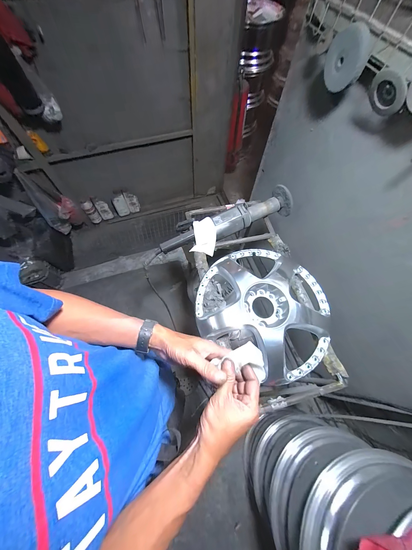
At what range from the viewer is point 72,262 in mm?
1356

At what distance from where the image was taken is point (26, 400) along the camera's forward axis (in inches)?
6.42

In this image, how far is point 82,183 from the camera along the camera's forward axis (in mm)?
1348

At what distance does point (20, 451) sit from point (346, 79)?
86.8 cm

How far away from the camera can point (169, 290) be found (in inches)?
53.33

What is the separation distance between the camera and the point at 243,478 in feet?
3.181

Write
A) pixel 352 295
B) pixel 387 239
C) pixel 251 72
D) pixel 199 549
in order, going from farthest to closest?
1. pixel 251 72
2. pixel 199 549
3. pixel 352 295
4. pixel 387 239

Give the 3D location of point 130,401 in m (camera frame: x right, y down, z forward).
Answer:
(-0.113, 0.191, 0.296)

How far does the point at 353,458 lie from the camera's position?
539 millimetres

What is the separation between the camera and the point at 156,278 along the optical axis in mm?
1392

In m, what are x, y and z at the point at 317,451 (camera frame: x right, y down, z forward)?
(0.371, 0.586, 0.650)

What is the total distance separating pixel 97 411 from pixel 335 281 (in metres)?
0.820

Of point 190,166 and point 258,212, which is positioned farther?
point 190,166

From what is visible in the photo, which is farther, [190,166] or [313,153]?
[190,166]

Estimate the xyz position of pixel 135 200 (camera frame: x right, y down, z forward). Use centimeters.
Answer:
(-53.4, -56.2, 147.7)

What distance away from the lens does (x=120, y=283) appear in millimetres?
1353

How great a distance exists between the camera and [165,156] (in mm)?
1340

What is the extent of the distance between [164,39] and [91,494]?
1.478m

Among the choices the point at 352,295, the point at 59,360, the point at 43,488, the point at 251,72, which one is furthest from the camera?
the point at 251,72

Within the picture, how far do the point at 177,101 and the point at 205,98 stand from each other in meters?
0.183

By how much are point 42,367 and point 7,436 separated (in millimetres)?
54

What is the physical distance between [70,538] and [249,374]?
255 mm

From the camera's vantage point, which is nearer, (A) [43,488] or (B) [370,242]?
(A) [43,488]
